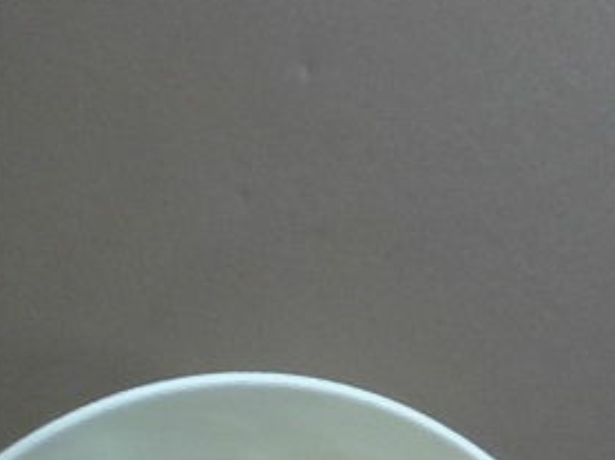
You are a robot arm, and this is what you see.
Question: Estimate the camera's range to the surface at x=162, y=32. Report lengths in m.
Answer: 0.201 meters

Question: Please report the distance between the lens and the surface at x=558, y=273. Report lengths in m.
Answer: 0.208 meters

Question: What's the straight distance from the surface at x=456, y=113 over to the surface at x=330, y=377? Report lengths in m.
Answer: 0.059 meters

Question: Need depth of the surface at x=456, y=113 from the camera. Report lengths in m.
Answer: 0.210 meters

